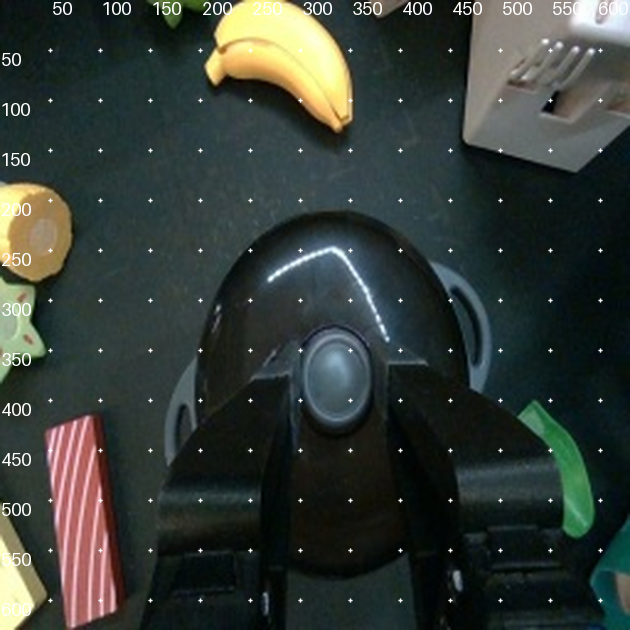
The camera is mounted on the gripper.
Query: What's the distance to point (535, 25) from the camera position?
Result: ~16.7 centimeters
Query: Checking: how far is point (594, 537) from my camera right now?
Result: ~19.9 centimeters
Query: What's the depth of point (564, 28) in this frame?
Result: ~15.1 centimeters
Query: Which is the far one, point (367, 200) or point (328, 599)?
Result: point (367, 200)
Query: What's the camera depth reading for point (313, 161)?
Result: ~23.8 centimeters
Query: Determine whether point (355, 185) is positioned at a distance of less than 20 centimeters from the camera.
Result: no
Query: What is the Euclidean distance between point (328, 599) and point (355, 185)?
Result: ~17.2 centimeters
